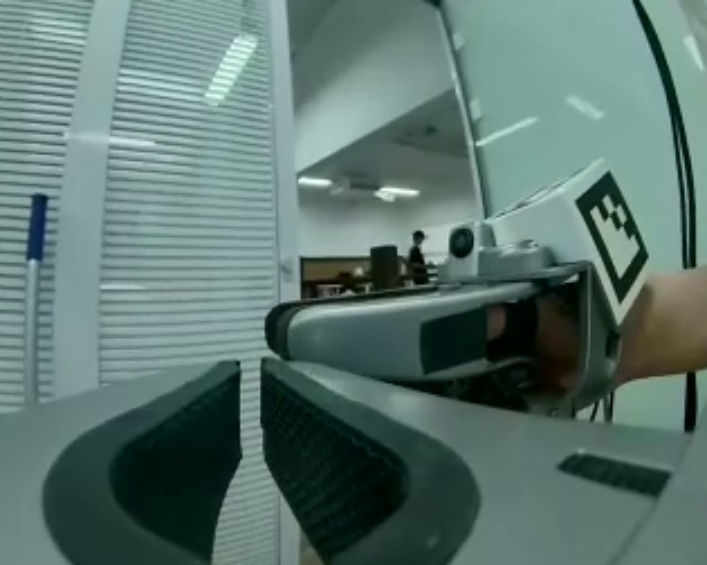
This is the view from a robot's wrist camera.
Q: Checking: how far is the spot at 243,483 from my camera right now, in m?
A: Estimated at 0.779 meters.
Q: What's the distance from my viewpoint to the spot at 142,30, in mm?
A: Estimated at 551 millimeters.
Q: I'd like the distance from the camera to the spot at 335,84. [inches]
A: I'd estimate 112.7 inches.
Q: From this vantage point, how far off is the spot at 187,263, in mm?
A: 670 millimeters.
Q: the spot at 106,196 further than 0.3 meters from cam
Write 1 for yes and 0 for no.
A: 1
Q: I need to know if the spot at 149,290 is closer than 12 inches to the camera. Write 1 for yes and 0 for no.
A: 0
